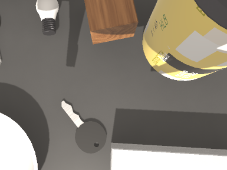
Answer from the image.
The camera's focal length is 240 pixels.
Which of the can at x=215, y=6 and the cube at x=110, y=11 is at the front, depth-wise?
The can
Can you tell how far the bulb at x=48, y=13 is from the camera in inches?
~7.9 inches
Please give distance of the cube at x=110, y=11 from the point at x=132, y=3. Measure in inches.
~0.7 inches
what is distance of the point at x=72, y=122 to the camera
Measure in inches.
~8.2 inches
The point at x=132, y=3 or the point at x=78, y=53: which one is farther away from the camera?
The point at x=78, y=53
